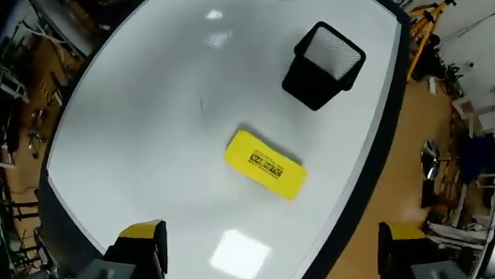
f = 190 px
(1) Is the width of the yellow rectangular block eraser at column 247, row 154 above 2 cm?
Solution: Yes
(2) Figure out the length of the yellow rectangular block eraser at column 247, row 154. Measure in centimetres.
Solution: 10.9 cm
(3) distance from camera to the yellow rectangular block eraser at column 247, row 154 (centimetres)?
Solution: 24.0 cm
